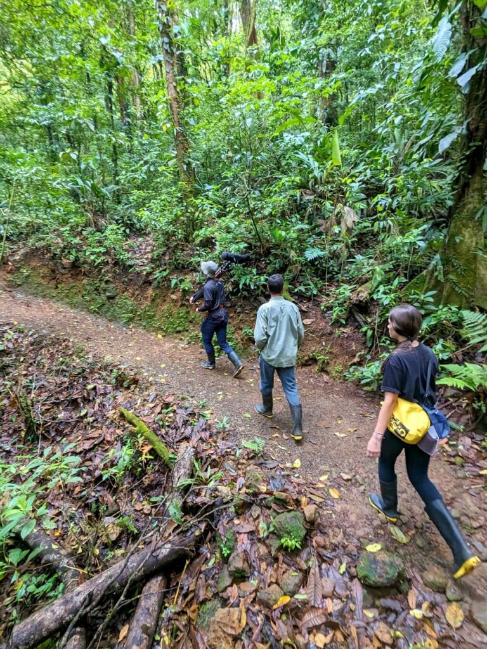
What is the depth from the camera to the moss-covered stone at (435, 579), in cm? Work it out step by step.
Edge pixels: (422, 579), (449, 579)
True size across the view ≈ 21.9 cm
Apparent size = 449 − 422 = 27 px
Focal length ≈ 300 px
Distance from the camera = focal length × true size ÷ apparent size = 300 × 21.9 ÷ 27 = 243.3 cm
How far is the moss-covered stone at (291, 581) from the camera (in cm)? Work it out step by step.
Edge pixels: (291, 570), (291, 596)
True size across the view ≈ 21.6 cm
Apparent size = 596 − 570 = 26 px
Distance from the camera = focal length × true size ÷ apparent size = 300 × 21.6 ÷ 26 = 249.2 cm
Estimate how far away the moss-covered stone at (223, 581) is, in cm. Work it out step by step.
Edge pixels: (227, 567), (217, 592)
True size across the view ≈ 23.6 cm
Apparent size = √((227 − 217)² + (592 − 567)²) = 27 px
Distance from the camera = focal length × true size ÷ apparent size = 300 × 23.6 ÷ 27 = 262.2 cm
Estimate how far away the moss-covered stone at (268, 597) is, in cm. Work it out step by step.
Edge pixels: (260, 603), (279, 586)
True size across the view ≈ 20.5 cm
Apparent size = √((279 − 260)² + (603 − 586)²) = 25 px
Distance from the camera = focal length × true size ÷ apparent size = 300 × 20.5 ÷ 25 = 246.0 cm
